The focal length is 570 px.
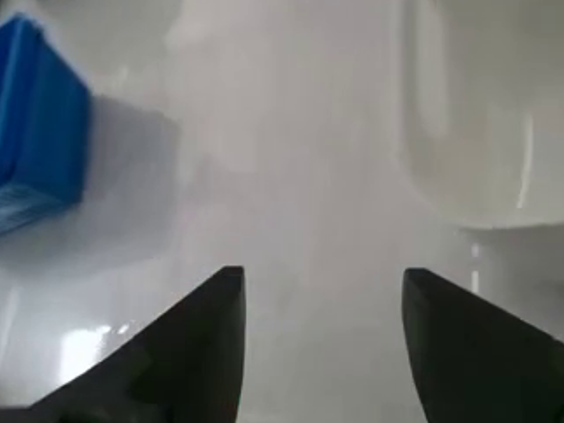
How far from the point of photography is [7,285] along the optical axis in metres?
0.364

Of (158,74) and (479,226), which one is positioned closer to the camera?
(479,226)

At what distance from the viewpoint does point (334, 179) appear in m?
0.261

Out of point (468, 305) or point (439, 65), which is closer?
point (468, 305)

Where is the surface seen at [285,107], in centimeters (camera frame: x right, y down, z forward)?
(0.2, -5.4, 29.2)

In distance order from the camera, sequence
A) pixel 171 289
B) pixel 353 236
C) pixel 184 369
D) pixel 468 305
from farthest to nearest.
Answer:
1. pixel 171 289
2. pixel 353 236
3. pixel 468 305
4. pixel 184 369

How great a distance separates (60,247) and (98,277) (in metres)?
0.046

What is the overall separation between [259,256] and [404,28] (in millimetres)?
129

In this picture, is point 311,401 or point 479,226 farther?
point 311,401

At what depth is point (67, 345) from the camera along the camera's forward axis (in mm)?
316

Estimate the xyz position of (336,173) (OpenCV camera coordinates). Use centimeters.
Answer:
(2.5, -1.8, 26.1)

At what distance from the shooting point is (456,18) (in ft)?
0.724

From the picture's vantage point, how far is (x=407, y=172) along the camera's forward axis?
15.6cm

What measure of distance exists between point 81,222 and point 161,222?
6.9 cm

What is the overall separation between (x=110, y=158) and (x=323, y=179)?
0.517ft

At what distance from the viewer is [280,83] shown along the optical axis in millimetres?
300

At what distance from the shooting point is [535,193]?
209 mm

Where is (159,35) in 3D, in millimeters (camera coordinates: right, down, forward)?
(-82, -118, 375)

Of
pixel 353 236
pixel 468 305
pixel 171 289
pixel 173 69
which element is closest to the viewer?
pixel 468 305

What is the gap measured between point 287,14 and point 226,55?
0.043 meters

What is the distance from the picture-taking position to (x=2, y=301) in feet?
1.186

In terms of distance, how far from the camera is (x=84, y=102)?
381 mm
